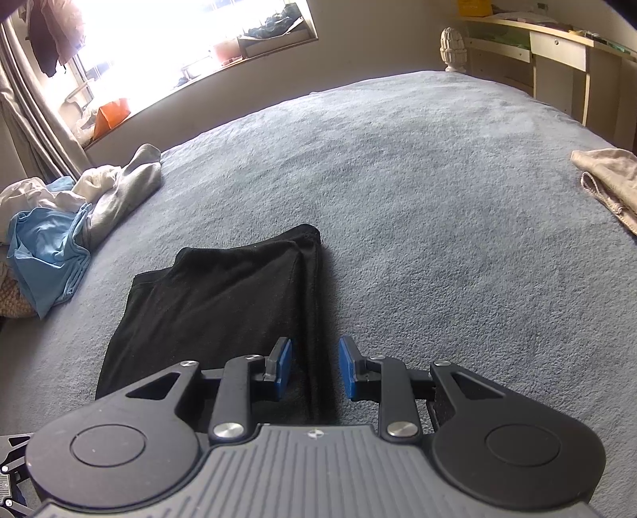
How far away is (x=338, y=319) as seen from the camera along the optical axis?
0.683 ft

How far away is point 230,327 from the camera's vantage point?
0.214 metres

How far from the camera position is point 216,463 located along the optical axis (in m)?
0.046

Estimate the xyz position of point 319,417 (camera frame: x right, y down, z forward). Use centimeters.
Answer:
(0.0, 8.3, 16.1)

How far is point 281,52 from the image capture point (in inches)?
41.31

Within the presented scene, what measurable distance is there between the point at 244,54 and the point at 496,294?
1.483 meters

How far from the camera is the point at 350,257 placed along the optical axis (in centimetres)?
24.5

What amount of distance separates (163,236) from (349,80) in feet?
3.877

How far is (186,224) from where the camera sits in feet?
1.194

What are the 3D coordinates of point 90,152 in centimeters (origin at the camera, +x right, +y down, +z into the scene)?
(-123.4, -66.0, 117.5)

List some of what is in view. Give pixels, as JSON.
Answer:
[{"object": "pale wooden desk", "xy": [557, 48]}, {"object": "bright window", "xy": [179, 36]}]

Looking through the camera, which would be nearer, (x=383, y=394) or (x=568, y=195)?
(x=383, y=394)

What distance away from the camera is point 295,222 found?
29.8 centimetres

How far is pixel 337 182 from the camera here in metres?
0.329

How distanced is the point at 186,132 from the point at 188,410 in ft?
4.923

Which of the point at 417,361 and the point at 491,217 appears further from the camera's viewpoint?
the point at 491,217

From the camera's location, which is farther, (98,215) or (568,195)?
(98,215)

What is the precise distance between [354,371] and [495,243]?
18.8cm
